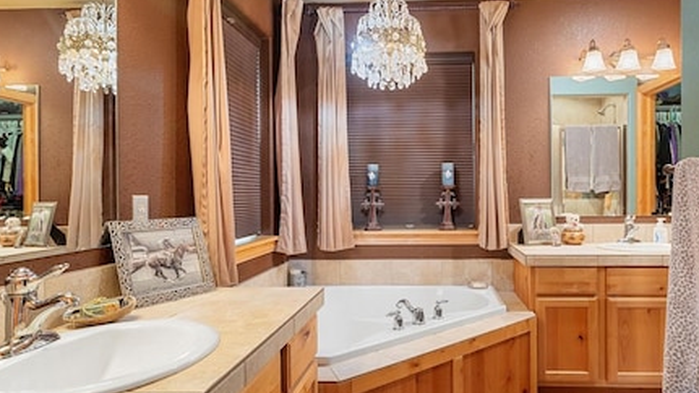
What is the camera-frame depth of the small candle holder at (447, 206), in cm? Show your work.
Edges: (447, 187), (447, 229)
True span parallel to the image plane ≈ 31.0 cm
Span in the image = 229 - 187 = 42 px
Focal length ≈ 450 px
Distance from the camera = focal length × true span / span in the image = 450 × 31.0 / 42 = 332.1 cm
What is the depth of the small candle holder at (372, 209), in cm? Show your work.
Edges: (372, 187), (372, 231)
True span parallel to the image plane ≈ 32.3 cm
Span in the image = 231 - 187 = 44 px
Distance from the camera = focal length × true span / span in the image = 450 × 32.3 / 44 = 330.3 cm
